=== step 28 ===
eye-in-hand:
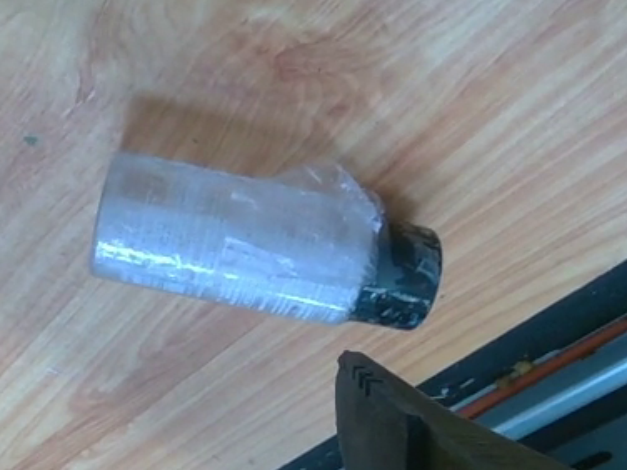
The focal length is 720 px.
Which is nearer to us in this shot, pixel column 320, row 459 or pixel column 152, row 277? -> pixel column 152, row 277
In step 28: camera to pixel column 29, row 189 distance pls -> roughly 20.2 cm
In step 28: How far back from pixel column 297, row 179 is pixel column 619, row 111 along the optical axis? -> roughly 3.1 cm
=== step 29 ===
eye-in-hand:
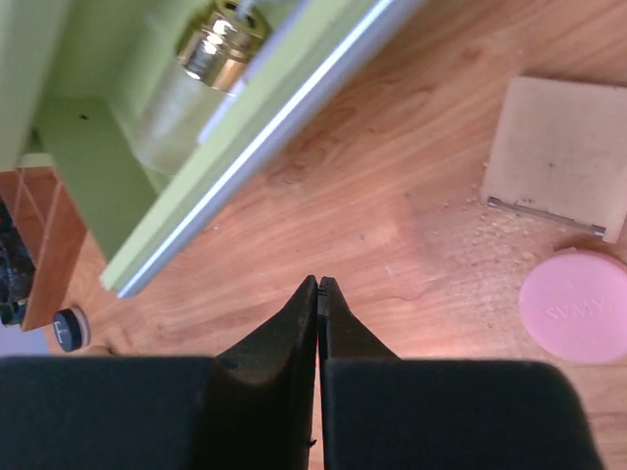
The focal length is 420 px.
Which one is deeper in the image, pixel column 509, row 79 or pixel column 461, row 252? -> pixel column 461, row 252
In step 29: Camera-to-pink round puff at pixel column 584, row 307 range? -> roughly 19.0 cm
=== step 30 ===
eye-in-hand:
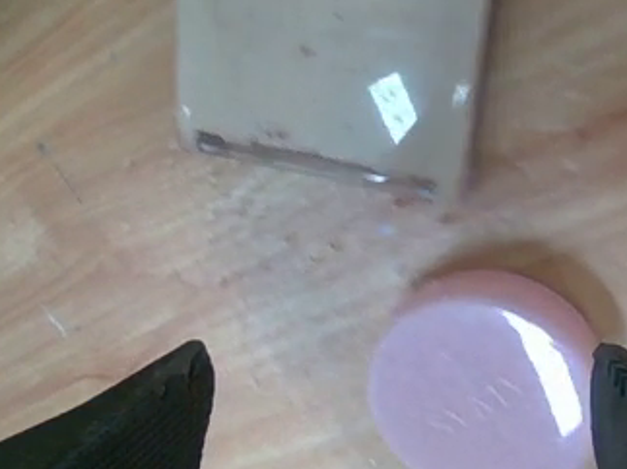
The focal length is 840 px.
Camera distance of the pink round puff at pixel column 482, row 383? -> roughly 18.0 cm
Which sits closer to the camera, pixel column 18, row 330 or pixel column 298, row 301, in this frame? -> pixel column 298, row 301
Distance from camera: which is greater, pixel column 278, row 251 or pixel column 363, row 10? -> pixel column 278, row 251
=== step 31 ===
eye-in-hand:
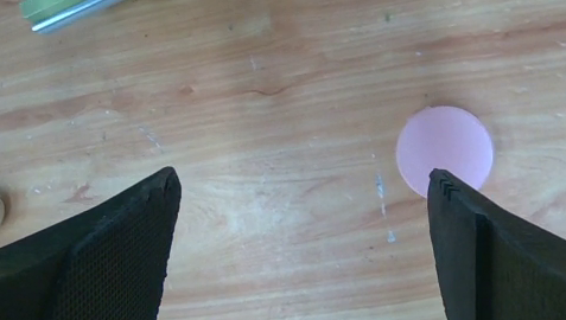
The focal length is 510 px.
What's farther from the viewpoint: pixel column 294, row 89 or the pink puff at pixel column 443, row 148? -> pixel column 294, row 89
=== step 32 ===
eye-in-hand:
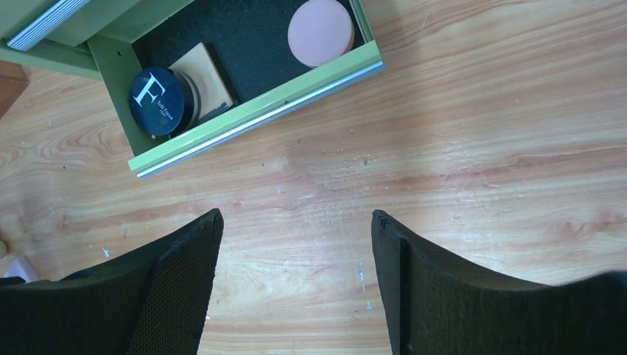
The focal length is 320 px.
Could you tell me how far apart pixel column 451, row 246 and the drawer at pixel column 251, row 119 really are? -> roughly 19.9 cm
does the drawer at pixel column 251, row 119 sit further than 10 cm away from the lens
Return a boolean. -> true
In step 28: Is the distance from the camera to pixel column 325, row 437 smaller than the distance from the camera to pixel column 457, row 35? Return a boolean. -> false
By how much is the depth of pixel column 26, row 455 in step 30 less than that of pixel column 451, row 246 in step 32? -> 17.2 cm
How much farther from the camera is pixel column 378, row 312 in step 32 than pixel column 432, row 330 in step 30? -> 11.4 cm
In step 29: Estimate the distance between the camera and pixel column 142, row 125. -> roughly 23.6 cm
